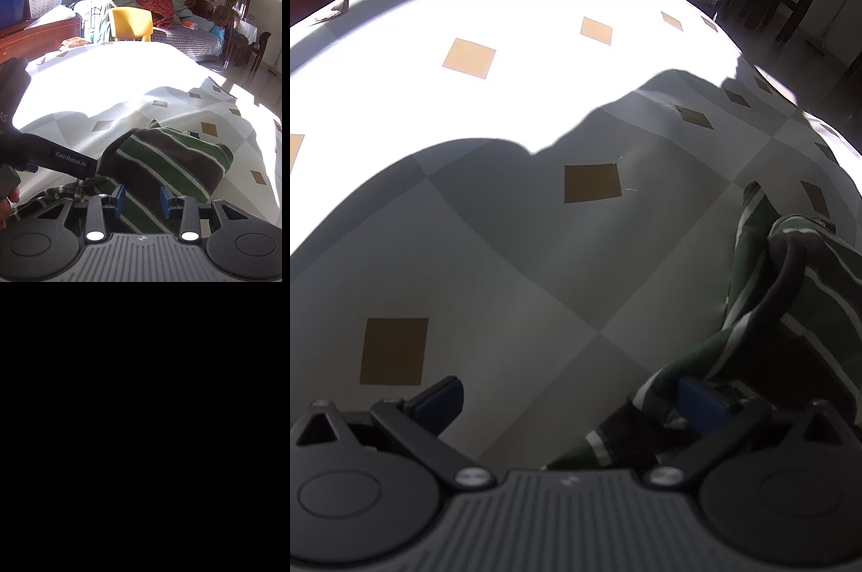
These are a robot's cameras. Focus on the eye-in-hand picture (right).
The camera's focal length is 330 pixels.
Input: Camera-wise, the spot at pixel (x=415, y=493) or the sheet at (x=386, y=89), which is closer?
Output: the spot at pixel (x=415, y=493)
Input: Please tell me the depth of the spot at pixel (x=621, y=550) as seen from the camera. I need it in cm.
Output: 3.9 centimeters
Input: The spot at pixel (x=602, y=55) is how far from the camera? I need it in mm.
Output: 318 millimeters
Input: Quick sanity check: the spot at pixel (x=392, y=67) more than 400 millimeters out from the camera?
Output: no
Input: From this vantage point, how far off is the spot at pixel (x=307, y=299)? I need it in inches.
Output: 6.4 inches
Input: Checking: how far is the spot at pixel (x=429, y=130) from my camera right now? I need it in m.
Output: 0.218 meters
